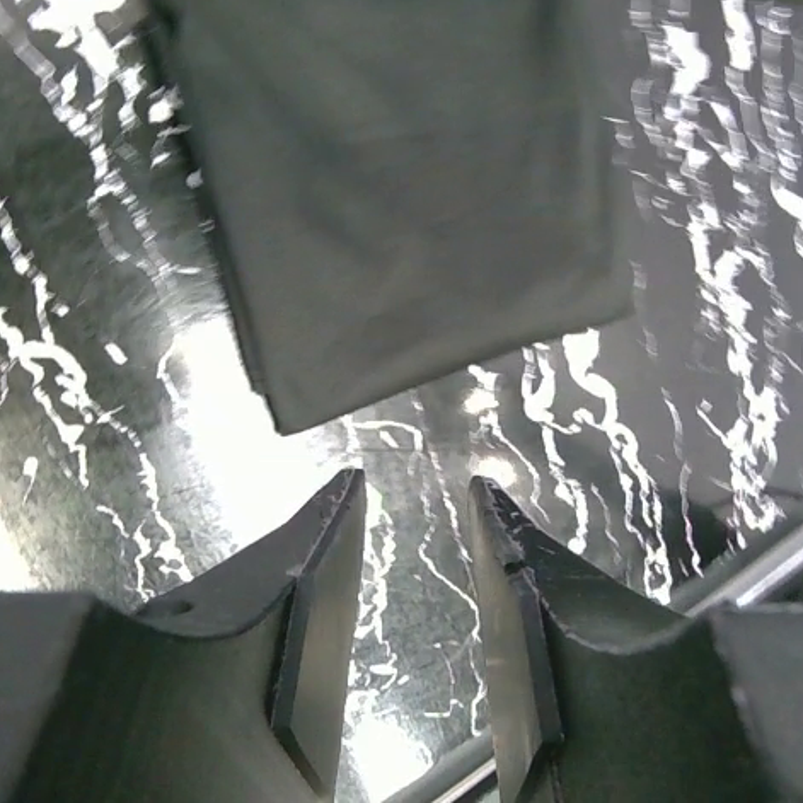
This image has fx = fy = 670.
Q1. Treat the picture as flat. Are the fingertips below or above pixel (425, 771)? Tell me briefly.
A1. The fingertips appear above pixel (425, 771) in the picture.

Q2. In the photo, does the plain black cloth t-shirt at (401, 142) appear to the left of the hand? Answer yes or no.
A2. Yes.

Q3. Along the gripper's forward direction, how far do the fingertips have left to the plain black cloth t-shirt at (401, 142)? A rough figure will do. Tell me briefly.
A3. Roughly 0.23 m.

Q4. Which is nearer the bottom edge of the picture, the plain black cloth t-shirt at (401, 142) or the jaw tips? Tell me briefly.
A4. The jaw tips are nearer the bottom of the picture than the plain black cloth t-shirt at (401, 142).

